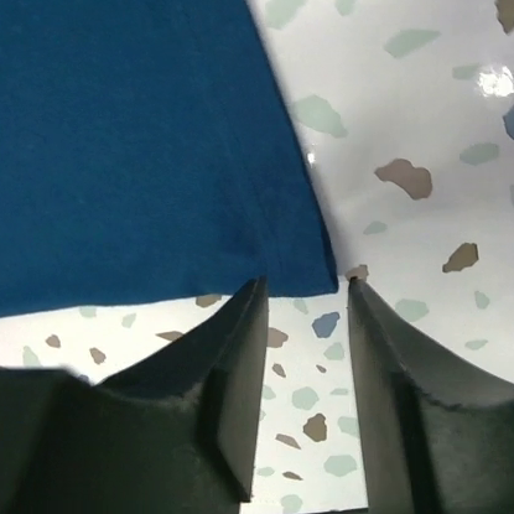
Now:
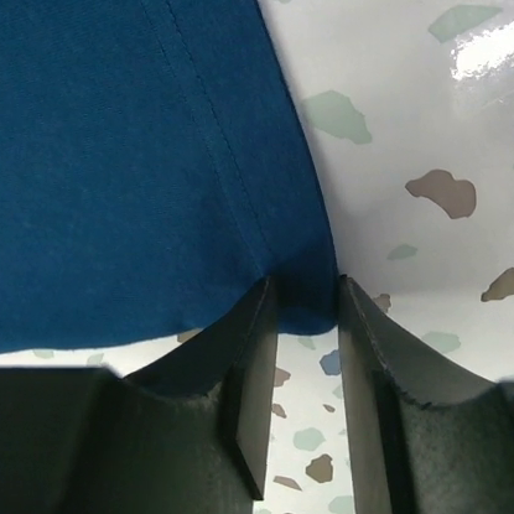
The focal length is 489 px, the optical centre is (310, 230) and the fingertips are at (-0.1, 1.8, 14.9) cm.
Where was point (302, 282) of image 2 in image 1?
[294, 252]
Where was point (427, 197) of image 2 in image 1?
[393, 181]
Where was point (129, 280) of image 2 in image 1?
[158, 248]
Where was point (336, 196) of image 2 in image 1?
[320, 180]
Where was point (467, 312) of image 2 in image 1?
[432, 282]
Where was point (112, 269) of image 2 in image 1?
[145, 238]
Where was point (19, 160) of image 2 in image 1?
[78, 149]
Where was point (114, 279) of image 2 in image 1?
[147, 246]
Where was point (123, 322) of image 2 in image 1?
[152, 284]
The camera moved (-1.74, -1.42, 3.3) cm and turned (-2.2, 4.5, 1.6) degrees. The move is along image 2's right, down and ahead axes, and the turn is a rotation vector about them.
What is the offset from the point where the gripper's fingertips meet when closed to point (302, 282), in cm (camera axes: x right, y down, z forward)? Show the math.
Same point in image 1: (294, 252)
Lens distortion: small
With the camera's turn undone = (294, 252) rotated by (2.2, -4.5, -1.6) degrees = (256, 234)
Disparity in y = 234 − 282 = -48 px
Pixels from centre = 234 − 230 = 4 px
Depth = (focal length × move down − pixels from centre × move ahead) ÷ disparity = (489 × (-1.42) − 4 × 3.3) ÷ (-48) = (-694.38 − 13.2) ÷ (-48) = -707.58 ÷ (-48) = 14.7 cm
Right of the camera = (x − centre x) × depth ÷ focal length = (302 − 310) × 14.7 ÷ 489 = -0.2 cm
Down from the camera = (y − centre y) × depth ÷ focal length = (282 − 230) × 14.7 ÷ 489 = 1.6 cm
Offset = (right, down, depth) − fingertips = (-0.2, 1.6, 14.7) − (-0.1, 1.8, 14.9) = (-0.1, -0.2, -0.2) cm
Between the fingers? yes
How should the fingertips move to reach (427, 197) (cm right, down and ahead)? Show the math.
Same point in image 1: (393, 181)
Lens distortion: small
With the camera's turn undone = (393, 181) rotated by (2.2, -4.5, -1.6) degrees = (353, 161)
Disparity in x = 353 − 427 = -74 px
Pixels from centre = 353 − 310 = 43 px
Depth = (focal length × move right − pixels from centre × move ahead) ÷ disparity = (489 × (-1.74) − 43 × 3.3) ÷ (-74) = (-850.86 − 141.9) ÷ (-74) = -992.76 ÷ (-74) = 13.4 cm
Right of the camera = (x − centre x) × depth ÷ focal length = (427 − 310) × 13.4 ÷ 489 = 3.2 cm
Down from the camera = (y − centre y) × depth ÷ focal length = (197 − 230) × 13.4 ÷ 489 = -0.9 cm
Offset = (right, down, depth) − fingertips = (3.2, -0.9, 13.4) − (-0.1, 1.8, 14.9) = (3.3, -2.7, -1.5) cm
Between the fingers? no
